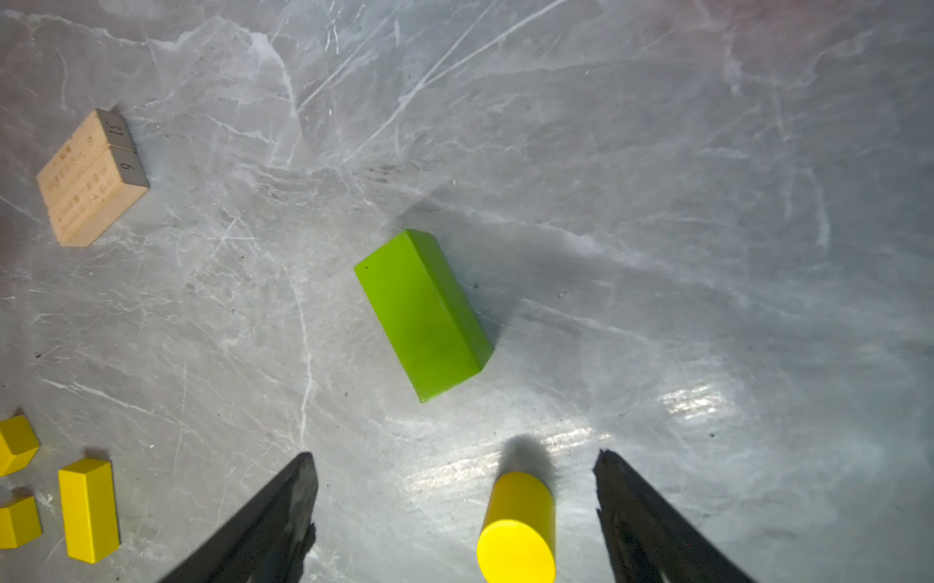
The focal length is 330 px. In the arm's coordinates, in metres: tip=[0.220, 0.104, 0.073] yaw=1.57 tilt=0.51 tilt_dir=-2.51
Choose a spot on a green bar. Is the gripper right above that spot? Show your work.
Green bar: at (416, 296)
Going straight down, the gripper lands at: (495, 389)
Gap right in the image: about -0.027 m
Gap up in the image: about 0.043 m
Image right, in the arm's axes = (cos(yaw), sin(yaw)) = (cos(1.57), sin(1.57)) = (0.001, 1.000)
Image up, in the arm's axes = (-sin(yaw), cos(yaw)) = (-1.000, 0.001)
Move = gap right * image right + gap up * image up = -0.027 * (0.001, 1.000) + 0.043 * (-1.000, 0.001) = (-0.043, -0.027) m
Goal = tip + move = (0.220, 0.104) + (-0.043, -0.027) = (0.177, 0.077) m
Distance to move = sqrt((-0.043)^2 + (-0.027)^2) = 0.051 m
Lined up (within 0.02 m)? 0.051 >= 0.02, so no
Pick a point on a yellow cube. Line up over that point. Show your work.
Yellow cube: at (85, 478)
Going straight down, the gripper lands at: (495, 389)
Gap right in the image: about -0.280 m
Gap up in the image: about -0.084 m
Image right, in the arm's axes = (cos(yaw), sin(yaw)) = (cos(1.57), sin(1.57)) = (0.001, 1.000)
Image up, in the arm's axes = (-sin(yaw), cos(yaw)) = (-1.000, 0.001)
Move = gap right * image right + gap up * image up = -0.280 * (0.001, 1.000) + (-0.084) * (-1.000, 0.001) = (0.084, -0.280) m
Goal = tip + move = (0.220, 0.104) + (0.084, -0.280) = (0.304, -0.176) m
Distance to move = sqrt(0.084^2 + (-0.280)^2) = 0.292 m
Lined up before moving (within 0.02 m)? 0.292 >= 0.02, so no
